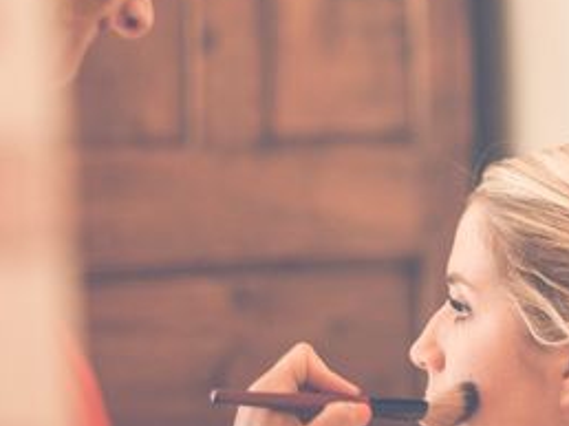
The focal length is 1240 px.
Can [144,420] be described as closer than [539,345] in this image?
No

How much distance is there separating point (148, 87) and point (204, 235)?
0.22 meters

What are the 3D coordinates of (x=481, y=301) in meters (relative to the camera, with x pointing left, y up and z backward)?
(-0.17, -0.07, -1.03)

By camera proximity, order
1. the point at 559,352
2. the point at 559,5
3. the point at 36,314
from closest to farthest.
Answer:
the point at 36,314, the point at 559,352, the point at 559,5

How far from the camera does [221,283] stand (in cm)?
179

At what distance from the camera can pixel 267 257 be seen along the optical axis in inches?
70.8

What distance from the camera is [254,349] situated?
1783 mm

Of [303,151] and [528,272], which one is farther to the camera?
[303,151]

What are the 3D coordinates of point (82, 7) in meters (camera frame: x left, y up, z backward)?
(0.12, 0.12, -0.73)

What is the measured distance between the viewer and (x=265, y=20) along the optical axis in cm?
179

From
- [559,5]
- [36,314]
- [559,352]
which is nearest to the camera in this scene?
[36,314]

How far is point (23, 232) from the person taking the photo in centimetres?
42

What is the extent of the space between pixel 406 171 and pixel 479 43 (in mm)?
248

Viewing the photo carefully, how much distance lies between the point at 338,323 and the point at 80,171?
43cm

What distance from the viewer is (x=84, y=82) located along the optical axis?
1.74 metres

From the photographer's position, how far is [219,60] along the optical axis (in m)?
1.77

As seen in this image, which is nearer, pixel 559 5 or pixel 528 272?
pixel 528 272

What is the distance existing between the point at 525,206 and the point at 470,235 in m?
0.06

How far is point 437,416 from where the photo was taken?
39.8 inches

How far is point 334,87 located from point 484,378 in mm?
864

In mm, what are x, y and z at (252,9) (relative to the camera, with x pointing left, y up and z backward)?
(45, 292, -1786)

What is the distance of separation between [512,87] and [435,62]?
0.40 feet

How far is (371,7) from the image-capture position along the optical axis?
182 cm
